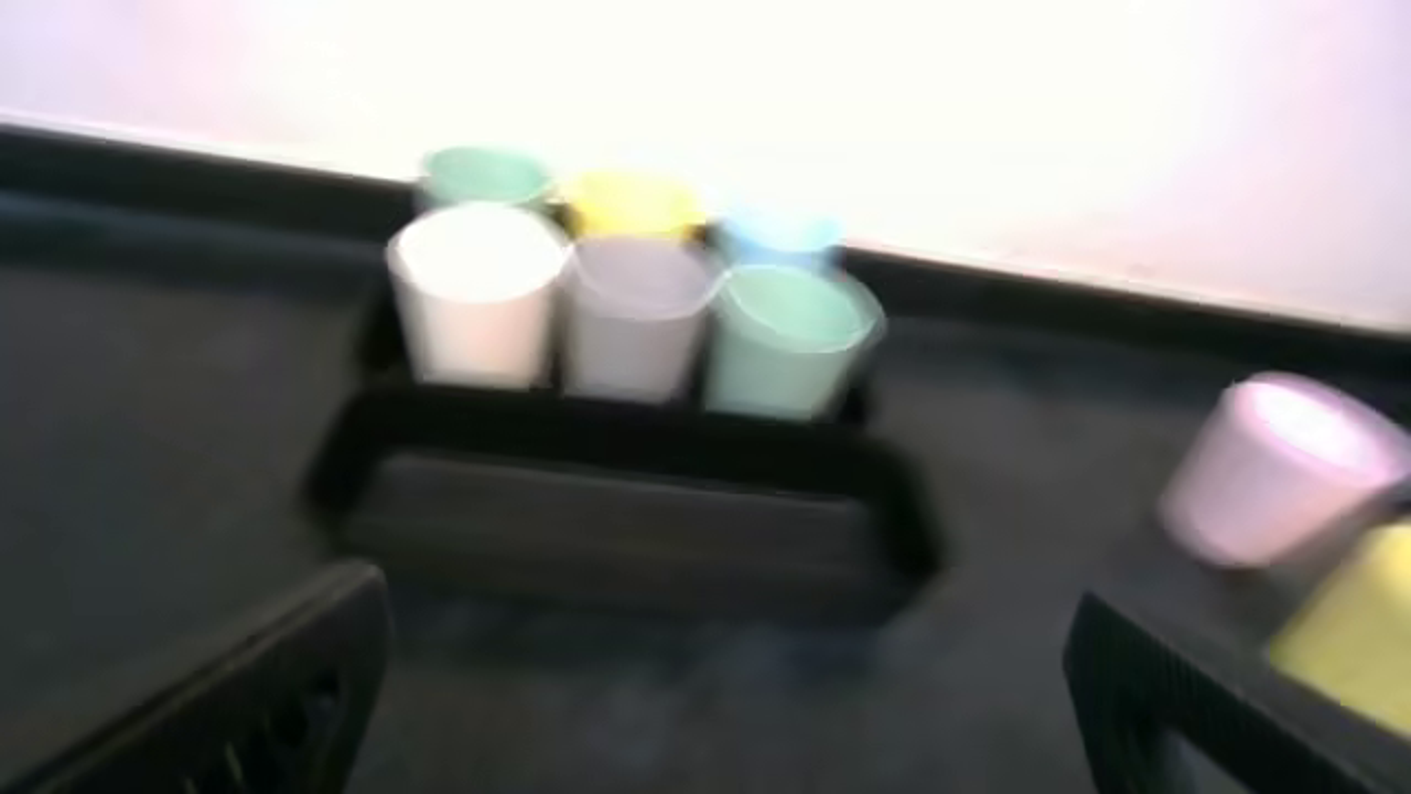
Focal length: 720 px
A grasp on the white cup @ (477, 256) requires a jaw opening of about 2.7 inches.
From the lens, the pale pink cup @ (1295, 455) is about 13.7 inches away.
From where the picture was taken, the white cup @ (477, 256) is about 14.4 inches away.
